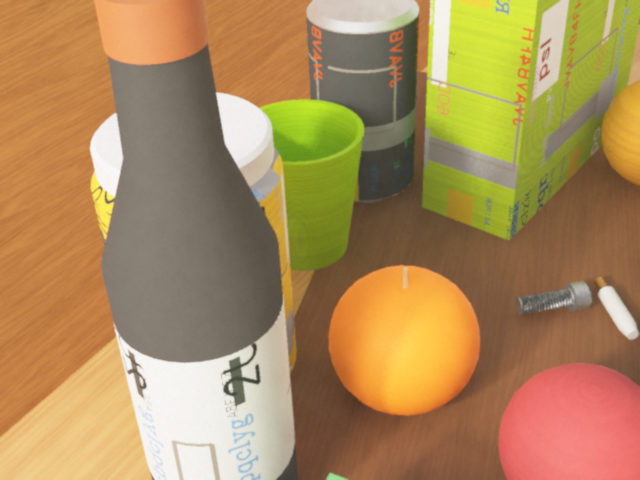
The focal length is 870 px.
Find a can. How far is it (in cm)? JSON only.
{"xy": [370, 82], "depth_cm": 50.1}
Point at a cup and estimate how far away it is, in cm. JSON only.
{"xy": [318, 180], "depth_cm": 45.7}
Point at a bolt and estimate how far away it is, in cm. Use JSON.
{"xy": [556, 299], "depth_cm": 45.9}
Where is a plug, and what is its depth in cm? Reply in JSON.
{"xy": [616, 309], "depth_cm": 45.5}
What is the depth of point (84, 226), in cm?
80.0
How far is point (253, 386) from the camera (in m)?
0.300
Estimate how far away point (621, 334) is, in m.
0.451
